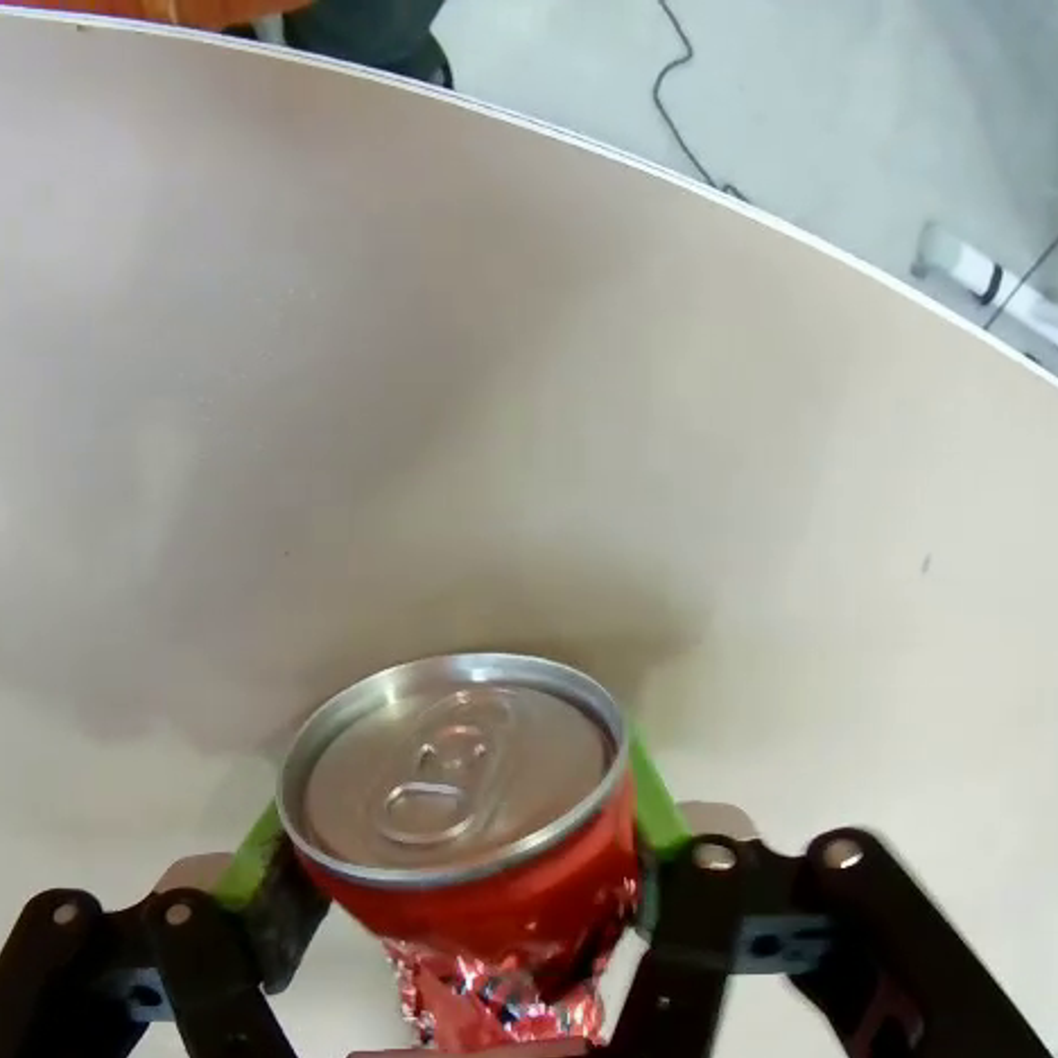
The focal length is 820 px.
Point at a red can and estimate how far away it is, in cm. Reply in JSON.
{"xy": [457, 801], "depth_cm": 11.3}
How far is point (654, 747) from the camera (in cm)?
15.0
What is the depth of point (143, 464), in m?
0.123
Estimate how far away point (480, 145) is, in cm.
11.0
